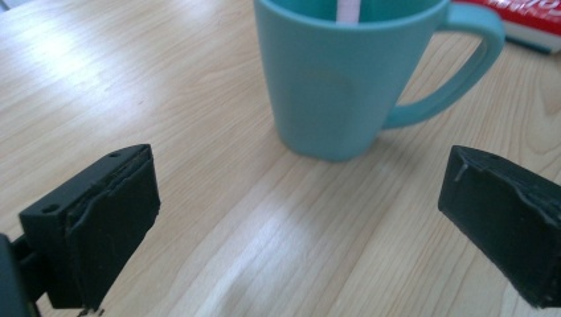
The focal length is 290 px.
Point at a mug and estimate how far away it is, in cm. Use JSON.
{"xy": [339, 66], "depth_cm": 12.1}
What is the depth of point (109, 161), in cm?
7.2
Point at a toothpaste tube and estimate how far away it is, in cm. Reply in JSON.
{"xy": [531, 16], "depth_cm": 23.4}
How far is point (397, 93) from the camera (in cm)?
14.6
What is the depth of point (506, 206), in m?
0.064
